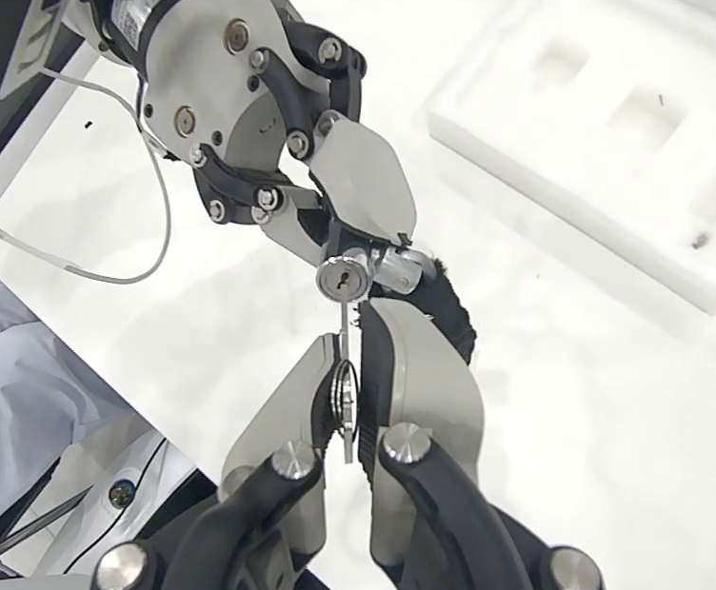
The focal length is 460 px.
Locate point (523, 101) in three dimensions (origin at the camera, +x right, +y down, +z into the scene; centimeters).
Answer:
(14.5, -17.2, 40.9)

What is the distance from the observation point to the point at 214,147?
190mm

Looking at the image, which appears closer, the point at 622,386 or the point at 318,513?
the point at 318,513

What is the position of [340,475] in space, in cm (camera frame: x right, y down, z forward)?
(-1.8, 16.2, 39.9)

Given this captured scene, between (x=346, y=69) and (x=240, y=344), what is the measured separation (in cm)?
33.0

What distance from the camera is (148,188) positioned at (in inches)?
20.50

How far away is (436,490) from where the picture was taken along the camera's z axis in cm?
7.7

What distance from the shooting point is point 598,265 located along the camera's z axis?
0.39 meters

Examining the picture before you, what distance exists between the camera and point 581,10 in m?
0.41

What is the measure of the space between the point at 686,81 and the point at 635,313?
20.2cm

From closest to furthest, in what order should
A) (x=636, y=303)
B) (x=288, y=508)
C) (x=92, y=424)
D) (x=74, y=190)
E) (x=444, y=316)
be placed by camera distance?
1. (x=288, y=508)
2. (x=444, y=316)
3. (x=636, y=303)
4. (x=74, y=190)
5. (x=92, y=424)

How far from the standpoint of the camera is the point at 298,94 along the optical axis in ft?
0.54

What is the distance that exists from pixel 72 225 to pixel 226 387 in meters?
0.28

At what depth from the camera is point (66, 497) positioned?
39.96 inches

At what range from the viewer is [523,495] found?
361 millimetres

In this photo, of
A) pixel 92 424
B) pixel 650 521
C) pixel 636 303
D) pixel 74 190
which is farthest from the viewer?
pixel 92 424

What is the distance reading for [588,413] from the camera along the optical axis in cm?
36.6

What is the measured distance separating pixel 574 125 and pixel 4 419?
767 millimetres

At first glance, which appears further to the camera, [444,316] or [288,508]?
[444,316]

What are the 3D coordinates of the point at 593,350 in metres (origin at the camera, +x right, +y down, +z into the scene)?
(0.199, 0.047, 0.377)

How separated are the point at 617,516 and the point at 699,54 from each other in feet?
1.29

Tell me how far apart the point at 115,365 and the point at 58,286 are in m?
0.12

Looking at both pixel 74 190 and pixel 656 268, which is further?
pixel 74 190
